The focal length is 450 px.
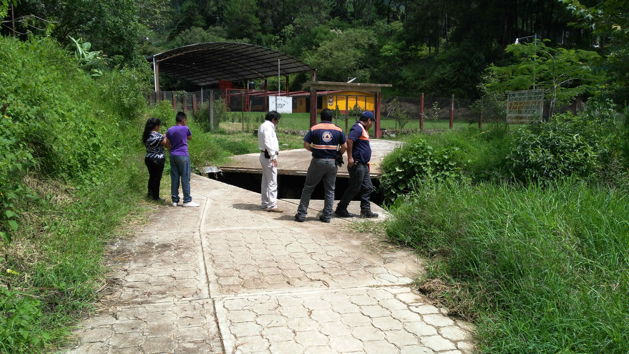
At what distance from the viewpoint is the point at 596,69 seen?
21.2ft

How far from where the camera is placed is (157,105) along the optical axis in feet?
44.3

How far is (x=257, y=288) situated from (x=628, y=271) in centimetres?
315

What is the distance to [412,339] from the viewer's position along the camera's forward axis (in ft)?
11.2

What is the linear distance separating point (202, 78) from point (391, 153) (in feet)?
126

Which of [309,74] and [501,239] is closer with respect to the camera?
[501,239]

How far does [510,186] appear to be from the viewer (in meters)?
6.95

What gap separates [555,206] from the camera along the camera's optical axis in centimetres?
468

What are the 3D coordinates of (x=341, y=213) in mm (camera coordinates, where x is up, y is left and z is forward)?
(-598, -441, 7387)

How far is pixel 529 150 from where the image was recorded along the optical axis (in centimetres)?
746

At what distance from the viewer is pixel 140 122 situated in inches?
465

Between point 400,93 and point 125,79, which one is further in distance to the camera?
point 400,93

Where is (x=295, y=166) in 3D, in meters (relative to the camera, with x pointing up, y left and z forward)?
(0.30, 0.52, 12.15)

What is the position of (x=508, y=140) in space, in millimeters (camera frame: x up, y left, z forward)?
(765, -4076, 9367)

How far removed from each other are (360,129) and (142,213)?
3.64 meters

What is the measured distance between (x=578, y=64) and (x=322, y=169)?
977 cm

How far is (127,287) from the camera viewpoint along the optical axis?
4242 millimetres

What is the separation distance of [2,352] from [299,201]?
6.36m

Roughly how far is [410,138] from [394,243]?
6.22m

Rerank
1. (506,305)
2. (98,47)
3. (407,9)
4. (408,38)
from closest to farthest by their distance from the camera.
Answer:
(506,305), (98,47), (408,38), (407,9)

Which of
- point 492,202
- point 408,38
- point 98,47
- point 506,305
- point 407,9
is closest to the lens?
point 506,305

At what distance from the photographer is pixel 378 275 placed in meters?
4.65

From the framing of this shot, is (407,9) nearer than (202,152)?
No
